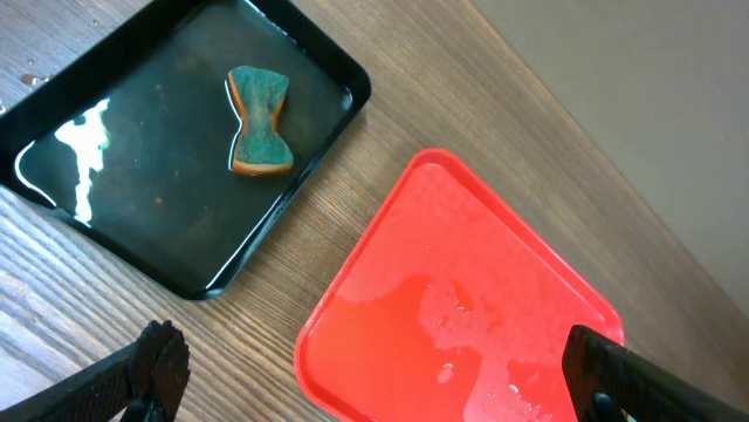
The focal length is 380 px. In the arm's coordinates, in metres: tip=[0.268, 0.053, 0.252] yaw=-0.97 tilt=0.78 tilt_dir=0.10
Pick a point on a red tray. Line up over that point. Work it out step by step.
Red tray: at (453, 304)
Going straight down, the gripper lands at: (240, 307)
Error right in the image ~ 0.226 m
Error up in the image ~ 0.003 m
Image right, in the arm's axes = (cos(yaw), sin(yaw)) = (cos(-0.97), sin(-0.97)) = (0.565, -0.825)
Image up, in the arm's axes = (-sin(yaw), cos(yaw)) = (0.825, 0.565)
Move = error right * image right + error up * image up = 0.226 * (0.565, -0.825) + 0.003 * (0.825, 0.565) = (0.130, -0.185) m
Goal = tip + move = (0.268, 0.053) + (0.130, -0.185) = (0.398, -0.132) m
Length of the move = sqrt(0.130**2 + (-0.185)**2) = 0.226 m
Lined up already (within 0.02 m)? 0.226 >= 0.02, so no
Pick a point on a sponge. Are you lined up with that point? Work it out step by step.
Sponge: at (263, 157)
Going straight down, the gripper lands at: (240, 307)
Error right in the image ~ 0.005 m
Error up in the image ~ 0.128 m
Image right, in the arm's axes = (cos(yaw), sin(yaw)) = (cos(-0.97), sin(-0.97)) = (0.565, -0.825)
Image up, in the arm's axes = (-sin(yaw), cos(yaw)) = (0.825, 0.565)
Move = error right * image right + error up * image up = 0.005 * (0.565, -0.825) + 0.128 * (0.825, 0.565) = (0.108, 0.068) m
Goal = tip + move = (0.268, 0.053) + (0.108, 0.068) = (0.376, 0.121) m
Length of the move = sqrt(0.108**2 + 0.068**2) = 0.128 m
Lined up (within 0.02 m)? 0.128 >= 0.02, so no
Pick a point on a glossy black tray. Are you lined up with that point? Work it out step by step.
Glossy black tray: at (115, 142)
Going straight down, the gripper lands at: (240, 307)
Error right in the image ~ -0.109 m
Error up in the image ~ 0.131 m
Image right, in the arm's axes = (cos(yaw), sin(yaw)) = (cos(-0.97), sin(-0.97)) = (0.565, -0.825)
Image up, in the arm's axes = (-sin(yaw), cos(yaw)) = (0.825, 0.565)
Move = error right * image right + error up * image up = -0.109 * (0.565, -0.825) + 0.131 * (0.825, 0.565) = (0.046, 0.164) m
Goal = tip + move = (0.268, 0.053) + (0.046, 0.164) = (0.314, 0.217) m
Length of the move = sqrt(0.046**2 + 0.164**2) = 0.170 m
Lined up (within 0.02 m)? 0.170 >= 0.02, so no
